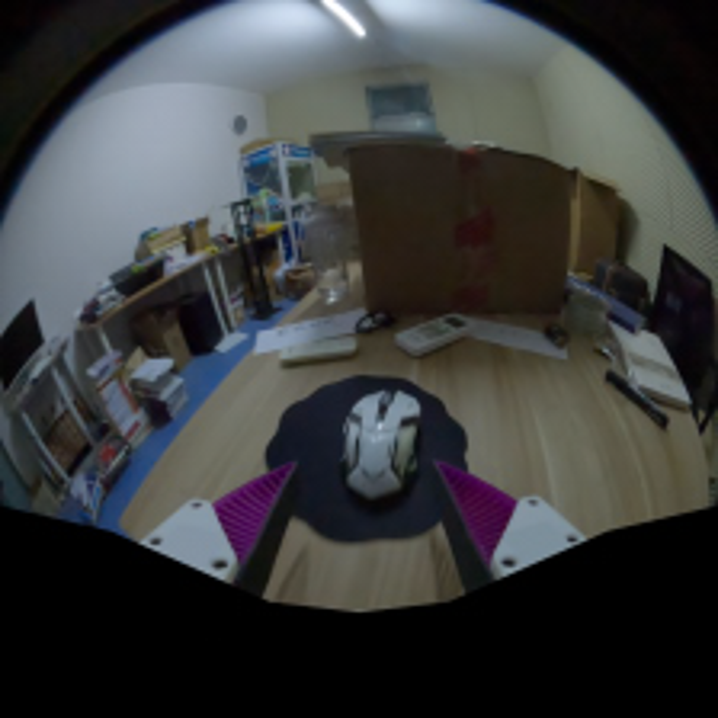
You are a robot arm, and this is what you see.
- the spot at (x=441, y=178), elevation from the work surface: 0.250 m
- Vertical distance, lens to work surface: 0.223 m
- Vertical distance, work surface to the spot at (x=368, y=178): 0.255 m
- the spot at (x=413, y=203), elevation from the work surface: 0.206 m
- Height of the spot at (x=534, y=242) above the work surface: 0.144 m
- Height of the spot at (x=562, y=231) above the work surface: 0.174 m
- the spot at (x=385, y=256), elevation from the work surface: 0.114 m
